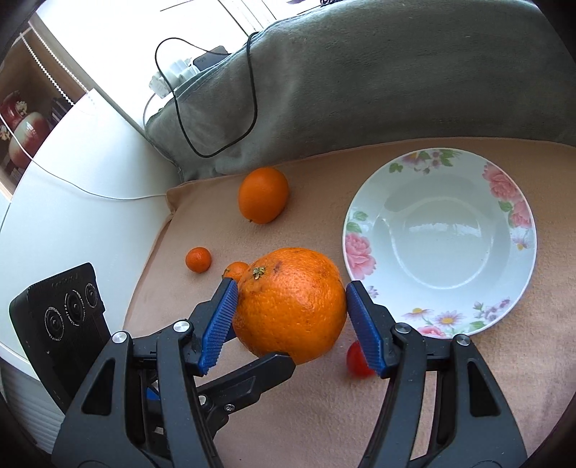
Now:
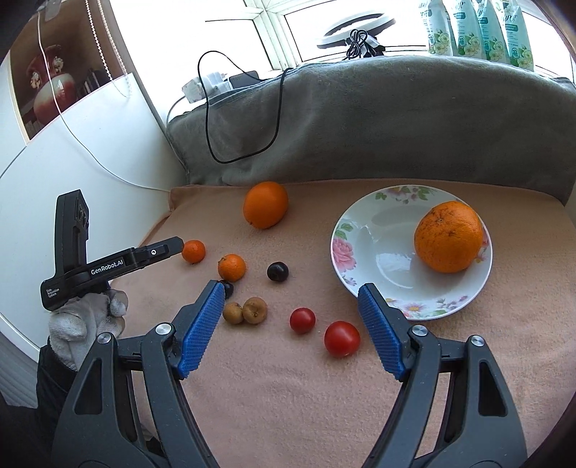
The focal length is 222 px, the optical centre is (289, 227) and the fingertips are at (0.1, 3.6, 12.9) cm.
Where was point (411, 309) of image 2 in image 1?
[444, 322]
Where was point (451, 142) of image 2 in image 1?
[471, 91]
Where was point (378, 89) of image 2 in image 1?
[370, 34]
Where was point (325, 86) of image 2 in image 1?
[301, 44]
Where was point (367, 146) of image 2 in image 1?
[370, 107]
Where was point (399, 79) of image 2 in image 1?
[394, 18]
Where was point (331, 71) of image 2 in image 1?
[304, 24]
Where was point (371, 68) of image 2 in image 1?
[354, 10]
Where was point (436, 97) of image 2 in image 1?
[446, 37]
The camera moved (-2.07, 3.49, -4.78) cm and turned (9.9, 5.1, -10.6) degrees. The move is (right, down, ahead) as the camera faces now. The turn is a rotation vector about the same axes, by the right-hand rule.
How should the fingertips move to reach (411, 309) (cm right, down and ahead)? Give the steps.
Match in image 1: (444, 322)
Lens distortion: too large to triangulate
Depth by eye: about 15.7 cm
Right of the camera: about 10.3 cm
Down from the camera: about 6.9 cm
From the fingertips = (right, down, depth) - fingertips = (10.3, 6.9, 15.7) - (0.1, 3.6, 12.9) = (10.2, 3.3, 2.8) cm
Between the fingers? no
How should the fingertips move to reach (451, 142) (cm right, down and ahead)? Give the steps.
Match in image 1: (471, 91)
Lens distortion: too large to triangulate
Depth by eye: about 21.5 cm
Right of the camera: about 21.0 cm
Down from the camera: about -11.0 cm
From the fingertips = (right, down, depth) - fingertips = (21.0, -11.0, 21.5) - (0.1, 3.6, 12.9) = (20.9, -14.6, 8.6) cm
Between the fingers? no
